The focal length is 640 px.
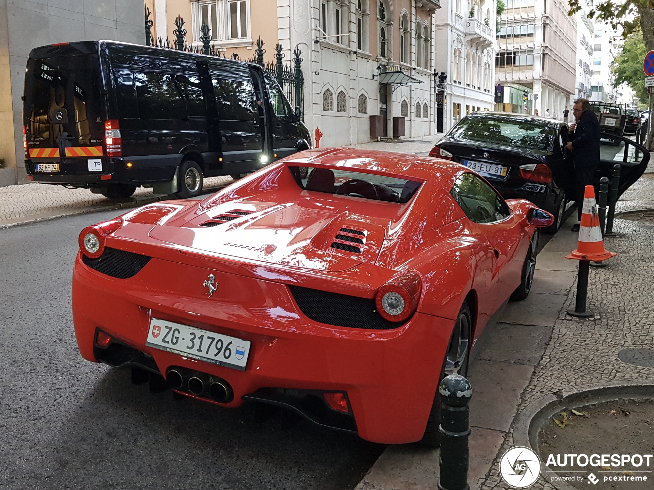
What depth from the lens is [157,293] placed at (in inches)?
108

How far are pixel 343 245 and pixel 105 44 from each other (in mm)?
8646

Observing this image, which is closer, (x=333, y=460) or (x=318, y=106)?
(x=333, y=460)

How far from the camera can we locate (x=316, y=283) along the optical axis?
8.34ft

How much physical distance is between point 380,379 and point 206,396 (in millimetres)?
771

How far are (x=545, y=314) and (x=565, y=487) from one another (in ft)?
8.56

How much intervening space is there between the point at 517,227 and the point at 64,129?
844cm

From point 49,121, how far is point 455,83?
43.1 meters

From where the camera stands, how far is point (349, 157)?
4.09 m

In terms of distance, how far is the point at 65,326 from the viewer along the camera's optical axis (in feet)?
15.0

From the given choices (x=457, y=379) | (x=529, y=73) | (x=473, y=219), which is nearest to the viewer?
(x=457, y=379)

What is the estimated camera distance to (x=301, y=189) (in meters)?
4.00

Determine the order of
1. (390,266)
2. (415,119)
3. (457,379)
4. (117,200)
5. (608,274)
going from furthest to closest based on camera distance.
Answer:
(415,119) → (117,200) → (608,274) → (390,266) → (457,379)

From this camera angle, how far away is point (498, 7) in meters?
65.8

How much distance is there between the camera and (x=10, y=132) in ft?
48.1

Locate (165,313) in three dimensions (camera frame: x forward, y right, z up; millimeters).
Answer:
(2729, -686, -293)

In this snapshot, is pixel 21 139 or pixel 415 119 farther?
pixel 415 119

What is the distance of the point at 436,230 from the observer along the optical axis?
10.8 ft

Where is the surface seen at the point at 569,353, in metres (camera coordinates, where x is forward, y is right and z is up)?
(4.15, 1.57, -0.70)

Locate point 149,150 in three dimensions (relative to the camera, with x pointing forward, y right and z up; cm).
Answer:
(1092, -300, 161)

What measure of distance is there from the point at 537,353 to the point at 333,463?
1.88m

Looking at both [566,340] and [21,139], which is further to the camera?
[21,139]

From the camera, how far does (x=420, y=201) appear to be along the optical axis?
3438mm
